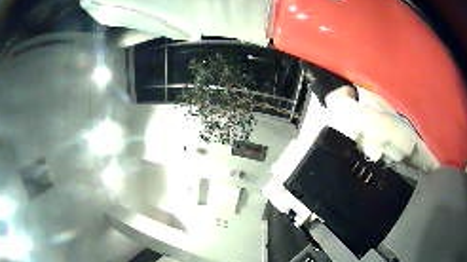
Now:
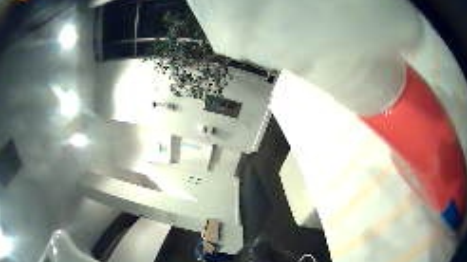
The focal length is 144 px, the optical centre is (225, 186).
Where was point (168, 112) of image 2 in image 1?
[197, 156]
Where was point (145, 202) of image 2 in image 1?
[169, 241]
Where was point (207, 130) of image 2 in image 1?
[235, 173]
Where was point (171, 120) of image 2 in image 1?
[200, 163]
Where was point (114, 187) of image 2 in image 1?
[141, 223]
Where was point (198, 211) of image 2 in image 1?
[223, 255]
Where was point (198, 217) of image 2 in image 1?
[223, 261]
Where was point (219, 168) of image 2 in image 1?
[246, 211]
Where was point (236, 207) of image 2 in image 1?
[263, 254]
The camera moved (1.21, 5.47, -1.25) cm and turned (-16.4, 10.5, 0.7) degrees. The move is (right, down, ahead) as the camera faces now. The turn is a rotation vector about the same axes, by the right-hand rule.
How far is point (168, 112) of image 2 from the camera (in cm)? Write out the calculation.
In image 1: (197, 156)
Lens distortion: too large to triangulate
Depth ≈ 275.6 cm
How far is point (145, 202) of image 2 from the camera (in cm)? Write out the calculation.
In image 1: (169, 241)
Lens distortion: too large to triangulate
Depth ≈ 290.6 cm
